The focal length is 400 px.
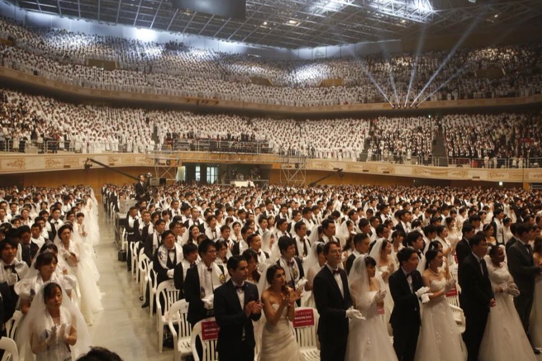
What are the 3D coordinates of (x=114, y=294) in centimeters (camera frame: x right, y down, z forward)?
(-317, 231, 812)

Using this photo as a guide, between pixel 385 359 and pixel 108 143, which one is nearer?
pixel 385 359

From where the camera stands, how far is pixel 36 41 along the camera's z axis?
32422 millimetres

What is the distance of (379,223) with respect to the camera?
337 inches

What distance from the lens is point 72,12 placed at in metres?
37.1

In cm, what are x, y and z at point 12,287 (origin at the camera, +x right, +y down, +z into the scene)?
(-299, 124, 464)

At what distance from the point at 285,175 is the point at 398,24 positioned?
1771cm

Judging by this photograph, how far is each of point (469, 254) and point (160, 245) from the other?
4685 mm

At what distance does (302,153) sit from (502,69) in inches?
745

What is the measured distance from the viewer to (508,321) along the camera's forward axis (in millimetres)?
4805

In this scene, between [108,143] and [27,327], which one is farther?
[108,143]

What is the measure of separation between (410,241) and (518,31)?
38.7 m

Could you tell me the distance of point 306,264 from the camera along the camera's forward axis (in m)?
5.70

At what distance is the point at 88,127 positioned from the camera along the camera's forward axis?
2950 cm

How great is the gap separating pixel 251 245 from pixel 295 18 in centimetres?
3461

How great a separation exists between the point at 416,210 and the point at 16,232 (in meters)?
10.2

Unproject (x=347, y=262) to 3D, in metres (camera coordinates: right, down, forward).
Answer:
(1.15, 1.23, 6.01)

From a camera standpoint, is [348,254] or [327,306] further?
[348,254]

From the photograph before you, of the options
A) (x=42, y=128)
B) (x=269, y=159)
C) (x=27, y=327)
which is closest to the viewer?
(x=27, y=327)

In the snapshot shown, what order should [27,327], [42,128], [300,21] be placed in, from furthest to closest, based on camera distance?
[300,21], [42,128], [27,327]

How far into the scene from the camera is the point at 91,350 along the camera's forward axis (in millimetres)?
2581

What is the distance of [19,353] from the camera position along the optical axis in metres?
4.10

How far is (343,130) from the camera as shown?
37.5 m
